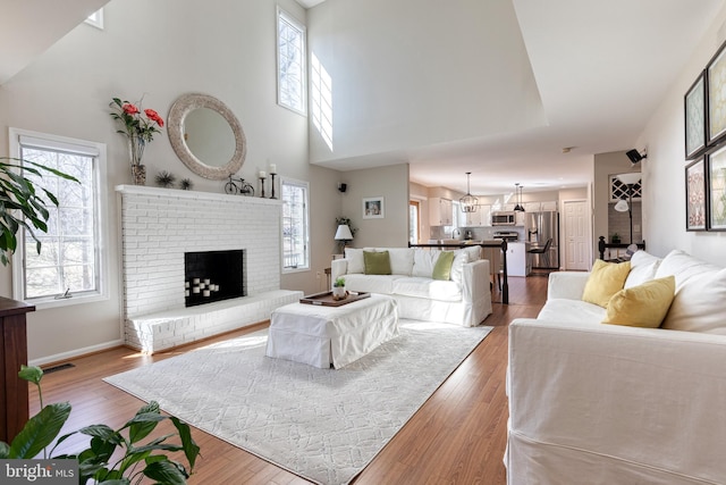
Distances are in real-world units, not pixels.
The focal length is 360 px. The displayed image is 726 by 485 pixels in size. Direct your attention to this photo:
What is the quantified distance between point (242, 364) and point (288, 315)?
58cm

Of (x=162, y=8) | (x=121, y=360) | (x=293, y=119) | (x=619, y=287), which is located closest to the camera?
(x=619, y=287)

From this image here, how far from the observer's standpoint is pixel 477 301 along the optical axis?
4352 mm

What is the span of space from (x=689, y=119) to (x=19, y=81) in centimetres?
555

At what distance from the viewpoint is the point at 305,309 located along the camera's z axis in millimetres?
3238

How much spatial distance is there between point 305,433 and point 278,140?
4772 mm

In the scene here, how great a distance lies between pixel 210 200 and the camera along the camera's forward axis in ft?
15.0

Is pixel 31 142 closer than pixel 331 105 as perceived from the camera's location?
Yes

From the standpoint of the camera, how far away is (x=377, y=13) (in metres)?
5.79

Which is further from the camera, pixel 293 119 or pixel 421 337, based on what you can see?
pixel 293 119

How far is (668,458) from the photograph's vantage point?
127 centimetres

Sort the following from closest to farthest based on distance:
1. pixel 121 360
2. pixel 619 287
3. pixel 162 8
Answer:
1. pixel 619 287
2. pixel 121 360
3. pixel 162 8

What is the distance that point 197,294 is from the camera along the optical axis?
472 centimetres

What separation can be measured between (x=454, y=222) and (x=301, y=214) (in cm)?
614

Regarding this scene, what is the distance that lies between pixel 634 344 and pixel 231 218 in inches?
179

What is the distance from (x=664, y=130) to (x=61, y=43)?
19.5 ft

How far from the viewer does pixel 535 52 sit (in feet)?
8.82

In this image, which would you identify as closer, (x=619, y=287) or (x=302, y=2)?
(x=619, y=287)

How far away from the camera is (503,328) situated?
4.16 metres

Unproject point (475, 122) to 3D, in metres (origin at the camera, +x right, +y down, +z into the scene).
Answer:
(1.55, -1.65, 4.91)

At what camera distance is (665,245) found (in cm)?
372

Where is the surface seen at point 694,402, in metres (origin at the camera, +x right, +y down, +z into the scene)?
(1.14, 0.55, 1.23)

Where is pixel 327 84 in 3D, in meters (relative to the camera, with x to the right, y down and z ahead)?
(-0.63, -2.79, 6.33)
